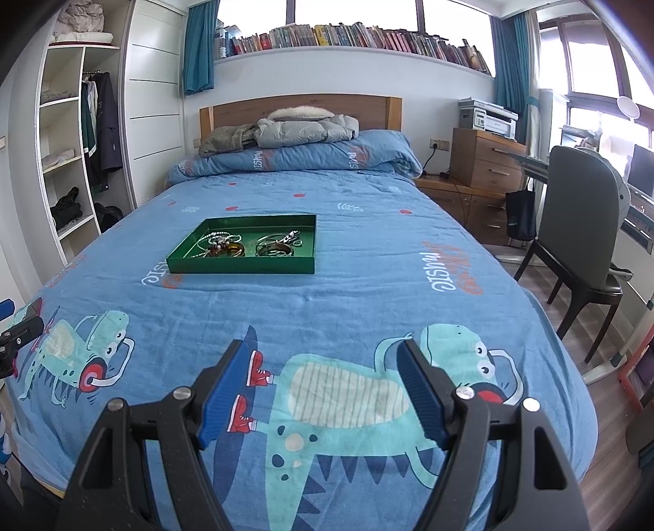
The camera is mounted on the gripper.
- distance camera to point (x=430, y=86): 139 centimeters
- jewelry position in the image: (x=229, y=247)
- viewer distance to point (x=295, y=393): 26 centimeters
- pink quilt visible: false
